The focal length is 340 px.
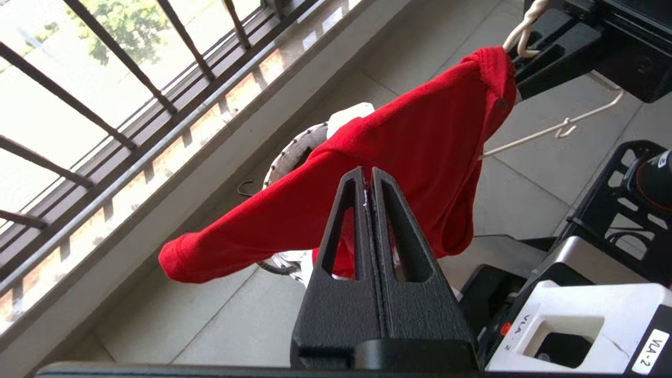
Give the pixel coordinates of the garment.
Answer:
[420,136]

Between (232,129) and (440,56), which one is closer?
(232,129)

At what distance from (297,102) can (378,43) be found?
42.0 centimetres

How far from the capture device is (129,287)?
3.341 ft

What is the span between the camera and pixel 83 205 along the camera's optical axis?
79.9 cm

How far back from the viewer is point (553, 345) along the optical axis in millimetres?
505

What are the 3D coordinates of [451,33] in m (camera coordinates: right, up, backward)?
(0.434, 0.607, -1.277)

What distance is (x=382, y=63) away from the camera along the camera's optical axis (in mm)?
1260

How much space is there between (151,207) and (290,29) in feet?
2.050

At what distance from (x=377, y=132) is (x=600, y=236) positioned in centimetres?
54.4

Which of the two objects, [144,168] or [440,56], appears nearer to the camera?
[144,168]

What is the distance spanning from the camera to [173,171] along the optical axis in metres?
0.856

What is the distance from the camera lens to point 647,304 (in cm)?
30.3

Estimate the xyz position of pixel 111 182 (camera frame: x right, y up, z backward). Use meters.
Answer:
(-0.549, 0.028, -0.823)

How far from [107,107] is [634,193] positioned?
105.1 centimetres

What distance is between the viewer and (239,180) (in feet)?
3.692

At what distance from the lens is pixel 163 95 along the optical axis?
0.794m
